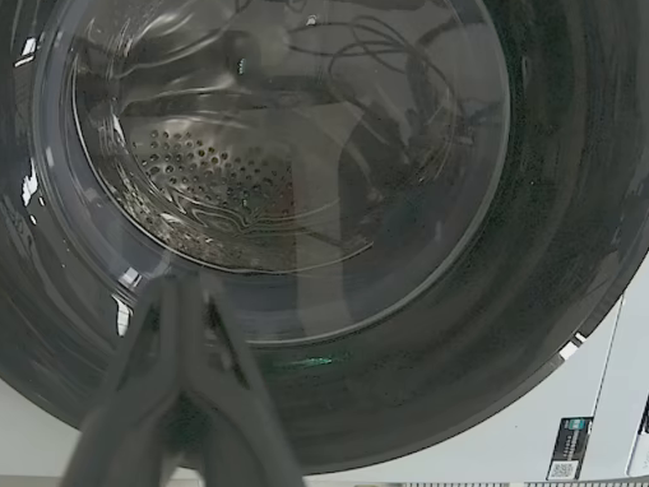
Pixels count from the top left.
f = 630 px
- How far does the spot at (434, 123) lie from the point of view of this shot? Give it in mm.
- Looks like 375 mm.
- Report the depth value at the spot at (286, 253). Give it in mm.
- Approximately 422 mm.
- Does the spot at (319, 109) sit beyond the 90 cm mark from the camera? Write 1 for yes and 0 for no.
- 0
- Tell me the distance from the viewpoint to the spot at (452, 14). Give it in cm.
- It's roughly 34.0 cm from the lens.
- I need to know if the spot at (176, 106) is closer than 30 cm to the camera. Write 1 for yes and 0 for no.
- 0
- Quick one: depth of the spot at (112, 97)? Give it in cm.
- Approximately 36.1 cm.
